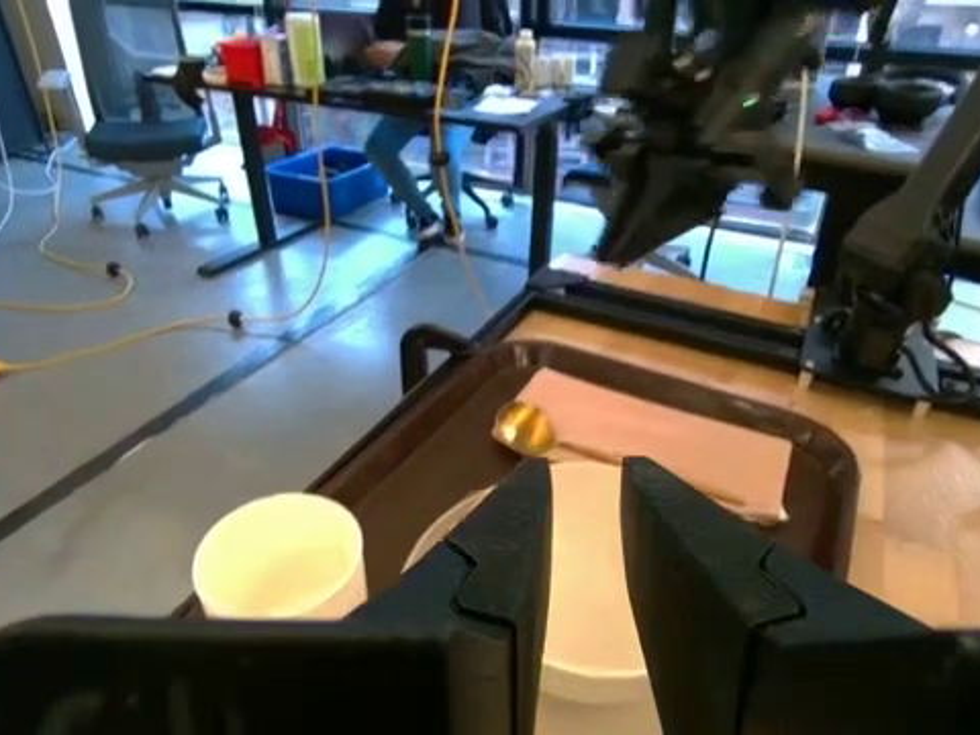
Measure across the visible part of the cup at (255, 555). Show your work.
Actual size: about 8.7 cm
Edges: (194, 555), (364, 555)
Apparent size = 364 - 194 = 170 px
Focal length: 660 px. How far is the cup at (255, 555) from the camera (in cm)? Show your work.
Distance = focal length * actual size / apparent size = 660 * 8.7 / 170 = 33.8 cm
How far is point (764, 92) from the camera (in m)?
0.430
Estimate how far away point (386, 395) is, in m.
2.050
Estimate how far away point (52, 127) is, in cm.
374.9
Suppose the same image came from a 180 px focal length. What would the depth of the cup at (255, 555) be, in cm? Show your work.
Distance = focal length * actual size / apparent size = 180 * 8.7 / 170 = 9.2 cm
